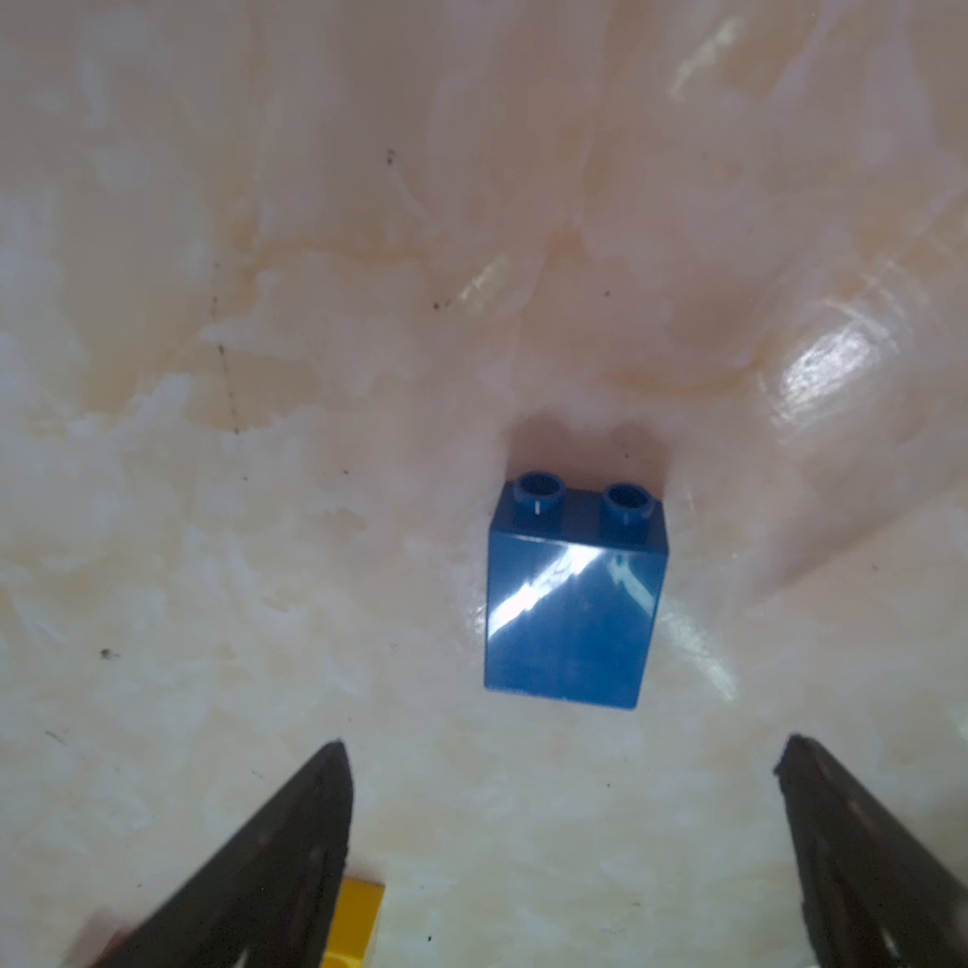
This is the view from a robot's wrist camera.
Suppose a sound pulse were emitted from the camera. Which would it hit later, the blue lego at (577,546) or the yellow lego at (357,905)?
the yellow lego
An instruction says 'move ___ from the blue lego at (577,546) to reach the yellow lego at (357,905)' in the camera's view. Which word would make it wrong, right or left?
right
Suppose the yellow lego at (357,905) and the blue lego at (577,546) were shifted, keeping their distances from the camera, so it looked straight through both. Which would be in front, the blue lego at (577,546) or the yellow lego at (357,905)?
the blue lego
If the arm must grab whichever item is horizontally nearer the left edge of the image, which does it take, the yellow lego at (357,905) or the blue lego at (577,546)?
the yellow lego
